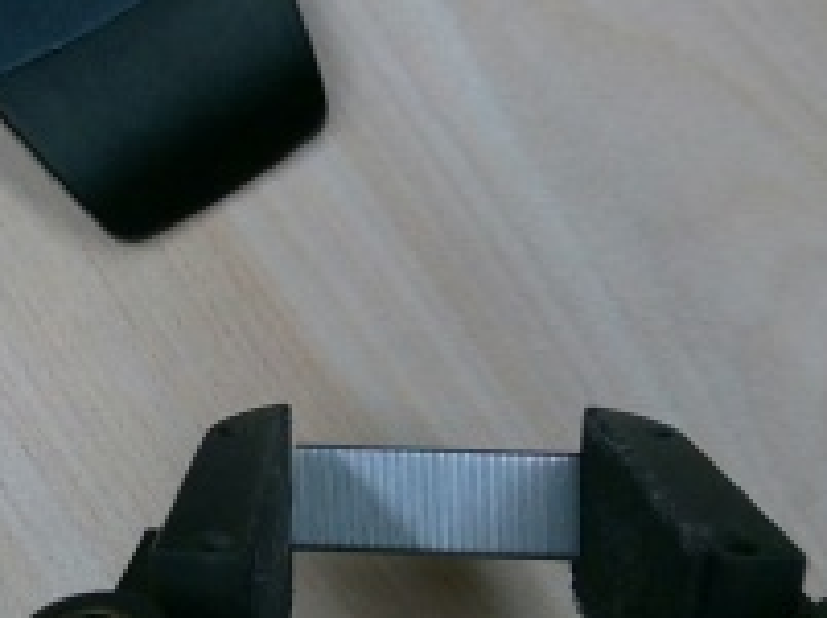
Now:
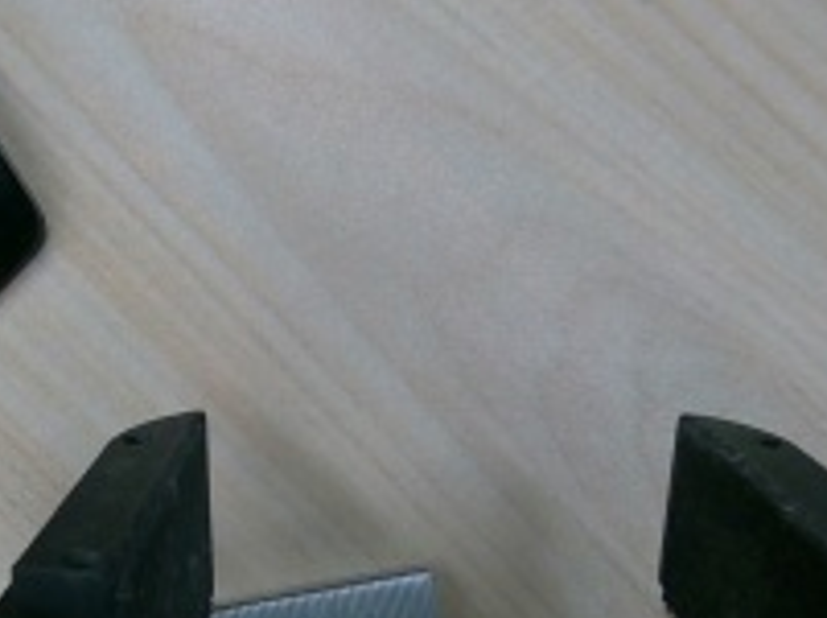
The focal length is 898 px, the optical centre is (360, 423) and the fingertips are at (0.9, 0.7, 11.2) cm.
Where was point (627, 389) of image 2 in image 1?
[823, 357]
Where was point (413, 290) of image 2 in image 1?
[641, 229]
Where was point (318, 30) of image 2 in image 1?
out of view
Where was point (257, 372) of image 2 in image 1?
[486, 274]
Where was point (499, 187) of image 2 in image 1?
[738, 150]
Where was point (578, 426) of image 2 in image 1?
[769, 382]
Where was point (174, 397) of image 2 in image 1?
[410, 283]
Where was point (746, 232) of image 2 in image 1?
out of view
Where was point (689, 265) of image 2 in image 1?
out of view
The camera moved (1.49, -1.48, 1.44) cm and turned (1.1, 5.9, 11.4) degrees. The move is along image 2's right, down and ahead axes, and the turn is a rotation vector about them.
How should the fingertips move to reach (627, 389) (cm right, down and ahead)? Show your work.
In image 1: (823, 357)
Lens distortion: small
With the camera's turn undone = (823, 357) rotated by (-1.1, -5.9, -11.4) degrees = (692, 300)
Parallax in y = 300 - 389 = -89 px
Pixels from centre = 300 - 423 = -123 px
Depth = (focal length * move down - pixels from centre * move ahead) / parallax = (898 * (-1.48) - (-123) * 1.44) / (-89) = (-1329.04 - (-177.12)) / (-89) = -1151.92 / (-89) = 12.9 cm
Right of the camera = (x - centre x) * depth / focal length = (627 - 360) * 12.9 / 898 = 3.8 cm
Down from the camera = (y - centre y) * depth / focal length = (389 - 423) * 12.9 / 898 = -0.5 cm
From the fingertips = (right, down, depth) - fingertips = (3.8, -0.5, 12.9) - (0.9, 0.7, 11.2) = (2.9, -1.2, 1.7) cm
If I closed now, would that point be between the fingertips? no
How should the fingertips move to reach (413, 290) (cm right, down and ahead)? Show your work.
In image 1: (641, 229)
Lens distortion: small
With the camera's turn undone = (641, 229) rotated by (-1.1, -5.9, -11.4) degrees = (501, 210)
Parallax in x = 501 - 413 = 88 px
Pixels from centre = 501 - 360 = 141 px
Depth = (focal length * move right - pixels from centre * move ahead) / parallax = (898 * 1.49 - 141 * 1.44) / 88 = (1338.02 - 203.04) / 88 = 1134.98 / 88 = 12.9 cm
Right of the camera = (x - centre x) * depth / focal length = (413 - 360) * 12.9 / 898 = 0.8 cm
Down from the camera = (y - centre y) * depth / focal length = (290 - 423) * 12.9 / 898 = -1.9 cm
From the fingertips = (right, down, depth) - fingertips = (0.8, -1.9, 12.9) - (0.9, 0.7, 11.2) = (-0.1, -2.6, 1.7) cm
If I closed now, would that point be between the fingertips? no
